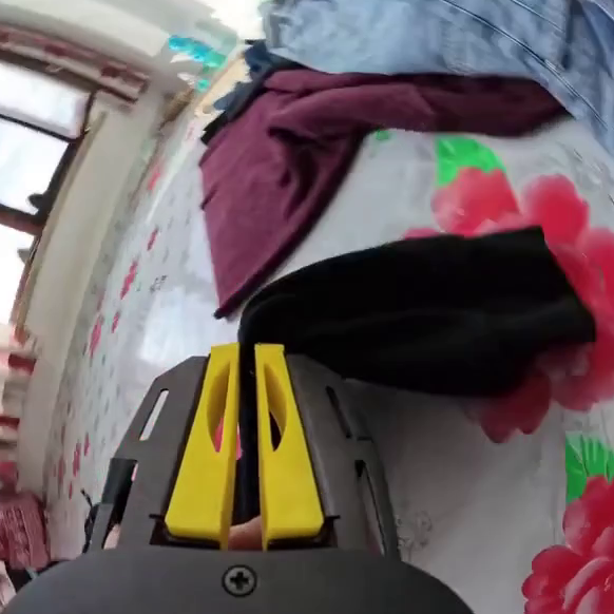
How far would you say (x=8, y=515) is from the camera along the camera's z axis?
2.688ft

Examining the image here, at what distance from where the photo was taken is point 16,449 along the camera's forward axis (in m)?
0.997

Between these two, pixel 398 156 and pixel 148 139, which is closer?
pixel 398 156

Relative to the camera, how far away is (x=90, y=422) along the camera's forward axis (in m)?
0.755

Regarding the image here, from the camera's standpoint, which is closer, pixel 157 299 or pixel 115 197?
pixel 157 299

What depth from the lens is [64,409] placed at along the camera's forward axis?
3.760 feet

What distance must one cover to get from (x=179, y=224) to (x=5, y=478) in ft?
6.006

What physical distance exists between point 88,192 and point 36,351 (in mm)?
919

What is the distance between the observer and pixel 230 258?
441mm

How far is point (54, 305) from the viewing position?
1192 millimetres

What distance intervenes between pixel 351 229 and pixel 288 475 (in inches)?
10.99

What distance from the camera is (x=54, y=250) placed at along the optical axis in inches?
45.92

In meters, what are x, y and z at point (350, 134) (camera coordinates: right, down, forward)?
(0.062, -0.207, 0.335)

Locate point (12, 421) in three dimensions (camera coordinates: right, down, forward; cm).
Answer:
(-161.1, 59.4, 99.1)

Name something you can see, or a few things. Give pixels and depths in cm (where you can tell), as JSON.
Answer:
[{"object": "maroon garment", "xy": [292, 153], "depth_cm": 37.8}, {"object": "black sleeve", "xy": [418, 310]}]

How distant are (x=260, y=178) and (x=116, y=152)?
1.464 meters

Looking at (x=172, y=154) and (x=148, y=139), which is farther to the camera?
(x=148, y=139)

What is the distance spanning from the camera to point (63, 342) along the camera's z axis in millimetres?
1244
